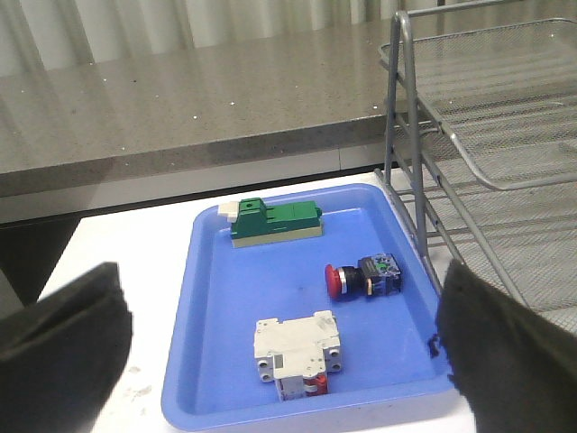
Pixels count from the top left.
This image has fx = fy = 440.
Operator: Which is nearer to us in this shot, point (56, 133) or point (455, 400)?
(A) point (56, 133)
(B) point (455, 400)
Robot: B
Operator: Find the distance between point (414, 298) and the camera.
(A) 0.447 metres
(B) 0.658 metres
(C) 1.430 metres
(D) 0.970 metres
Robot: A
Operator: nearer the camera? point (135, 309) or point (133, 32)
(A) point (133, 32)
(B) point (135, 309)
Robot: B
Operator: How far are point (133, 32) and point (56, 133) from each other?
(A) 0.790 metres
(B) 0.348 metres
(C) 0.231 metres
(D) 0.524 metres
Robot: D
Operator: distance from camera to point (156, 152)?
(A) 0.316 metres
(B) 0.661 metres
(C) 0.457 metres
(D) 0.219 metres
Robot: B
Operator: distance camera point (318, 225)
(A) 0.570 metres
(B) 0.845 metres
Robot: A
